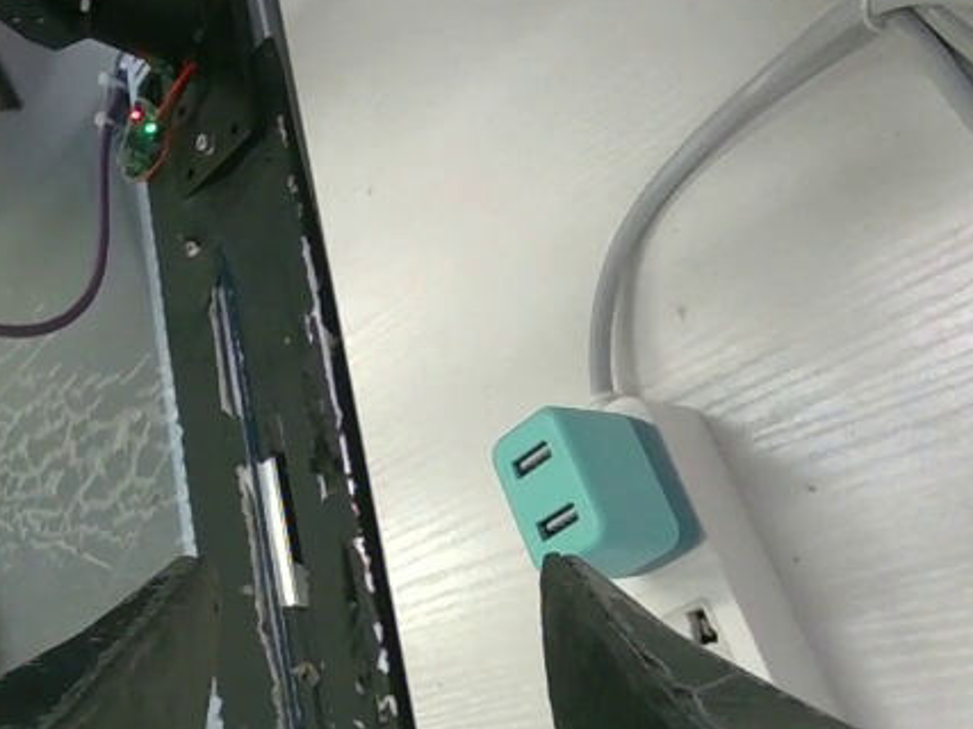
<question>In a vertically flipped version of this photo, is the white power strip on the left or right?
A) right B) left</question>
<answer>A)</answer>
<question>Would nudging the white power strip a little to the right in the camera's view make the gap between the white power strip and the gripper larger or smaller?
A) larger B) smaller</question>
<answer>A)</answer>
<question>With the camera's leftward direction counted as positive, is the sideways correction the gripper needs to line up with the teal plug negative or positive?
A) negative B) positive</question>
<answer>A)</answer>
